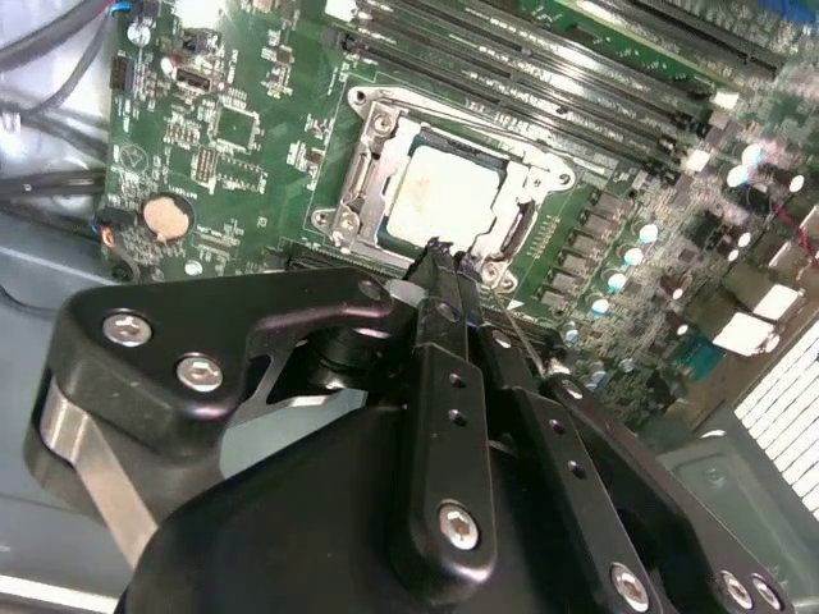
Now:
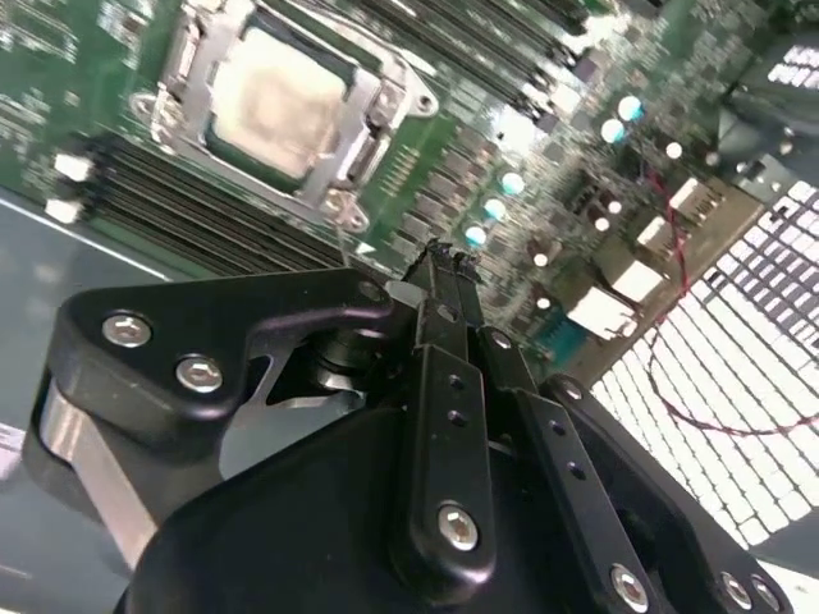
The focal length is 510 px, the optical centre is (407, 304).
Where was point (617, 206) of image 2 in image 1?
[747, 238]
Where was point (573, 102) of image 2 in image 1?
[699, 160]
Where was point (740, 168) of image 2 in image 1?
out of view
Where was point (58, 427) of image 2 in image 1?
on the gripper
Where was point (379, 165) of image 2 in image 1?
[527, 235]
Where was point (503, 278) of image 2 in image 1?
[639, 311]
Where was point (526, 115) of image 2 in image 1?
[657, 176]
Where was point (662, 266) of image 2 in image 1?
[794, 283]
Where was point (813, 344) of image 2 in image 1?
out of view
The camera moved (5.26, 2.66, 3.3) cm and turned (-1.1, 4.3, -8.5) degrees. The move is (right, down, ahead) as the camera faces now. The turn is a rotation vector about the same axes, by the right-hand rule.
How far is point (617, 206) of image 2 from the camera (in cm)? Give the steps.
Same point in image 1: (747, 238)
Lens distortion: small
Corrected for the turn = (747, 238) rotated by (1.1, -4.3, 8.5) degrees = (701, 277)
Shift in x = 701 - 617 = 84 px
Pixels from centre = 701 - 407 = 294 px
Depth = (focal length × move right - pixels from centre × move ahead) / shift = (510 × 5.26 - 294 × 3.3) / 84 = (2682.6 - 970.2) / 84 = 1712.4 / 84 = 20.4 cm
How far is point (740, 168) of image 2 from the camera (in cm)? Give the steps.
Same point in image 1: out of view, so can't triangulate
Depth ≈ 18.6 cm
